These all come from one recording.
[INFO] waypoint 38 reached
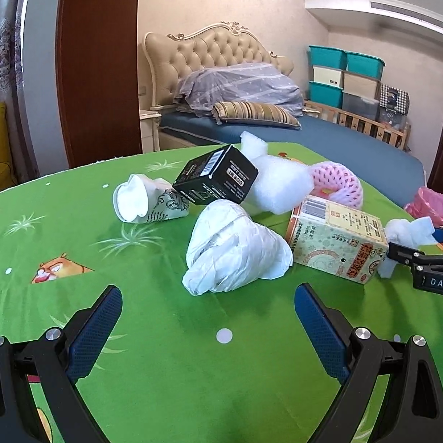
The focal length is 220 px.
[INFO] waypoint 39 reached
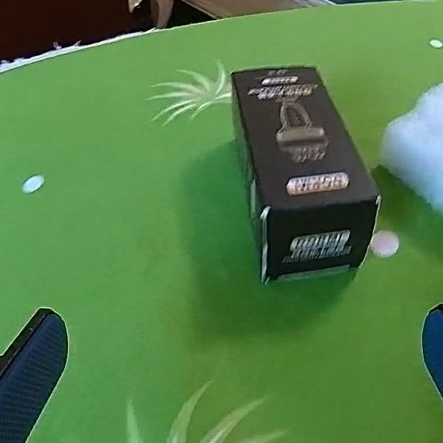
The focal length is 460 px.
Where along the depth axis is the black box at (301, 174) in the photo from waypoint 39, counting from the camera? Around 15.4cm.
